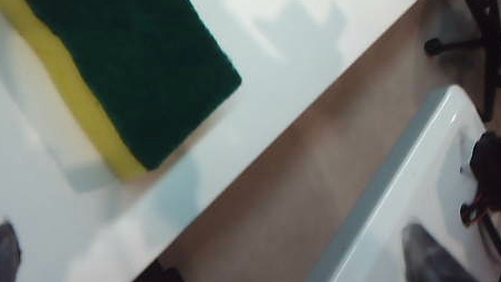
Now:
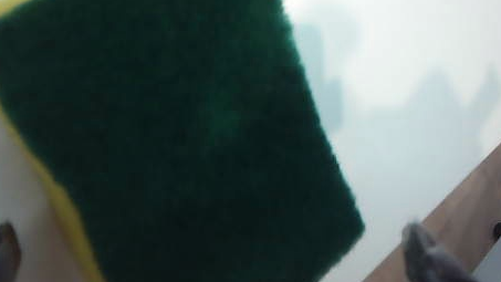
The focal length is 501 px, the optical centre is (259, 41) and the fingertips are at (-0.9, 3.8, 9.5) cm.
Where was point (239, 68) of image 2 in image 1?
out of view
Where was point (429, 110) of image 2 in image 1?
[292, 28]
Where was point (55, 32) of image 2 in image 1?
out of view
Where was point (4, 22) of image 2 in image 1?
out of view
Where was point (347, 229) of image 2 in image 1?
[230, 79]
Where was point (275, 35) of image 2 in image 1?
out of view
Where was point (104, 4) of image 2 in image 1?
out of view
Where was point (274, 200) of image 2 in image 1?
[178, 57]
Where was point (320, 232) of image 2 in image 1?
[212, 78]
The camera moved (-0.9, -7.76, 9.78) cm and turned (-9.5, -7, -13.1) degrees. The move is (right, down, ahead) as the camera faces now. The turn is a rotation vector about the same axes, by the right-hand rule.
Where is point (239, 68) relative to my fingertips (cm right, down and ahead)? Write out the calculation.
Match in image 1: out of view, so can't triangulate
Depth ≈ 12.2 cm
Right of the camera = (x - centre x) * depth / focal length = (239 - 259) * 12.2 / 501 = -0.5 cm
Down from the camera = (y - centre y) * depth / focal length = (68 - 41) * 12.2 / 501 = 0.7 cm
Offset = (right, down, depth) - fingertips = (-0.5, 0.7, 12.2) - (-0.9, 3.8, 9.5) = (0.4, -3.1, 2.7) cm
If I closed now, would that point be between the fingertips? no
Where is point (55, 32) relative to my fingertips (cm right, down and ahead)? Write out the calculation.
Match in image 1: out of view, so can't triangulate
Depth ≈ 9.5 cm
Right of the camera = (x - centre x) * depth / focal length = (55 - 259) * 9.5 / 501 = -3.9 cm
Down from the camera = (y - centre y) * depth / focal length = (32 - 41) * 9.5 / 501 = -0.2 cm
Offset = (right, down, depth) - fingertips = (-3.9, -0.2, 9.5) - (-0.9, 3.8, 9.5) = (-3.0, -4.0, 0.0) cm
If I closed now, would that point be between the fingertips? no
